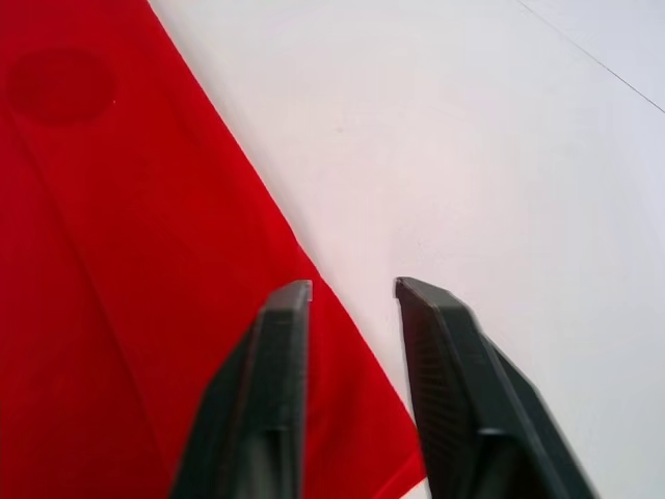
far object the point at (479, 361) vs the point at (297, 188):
point at (297, 188)
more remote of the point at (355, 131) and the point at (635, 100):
point at (635, 100)
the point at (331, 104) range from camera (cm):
18.8
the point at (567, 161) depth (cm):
18.9
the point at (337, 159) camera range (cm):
17.6
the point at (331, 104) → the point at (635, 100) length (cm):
16.1
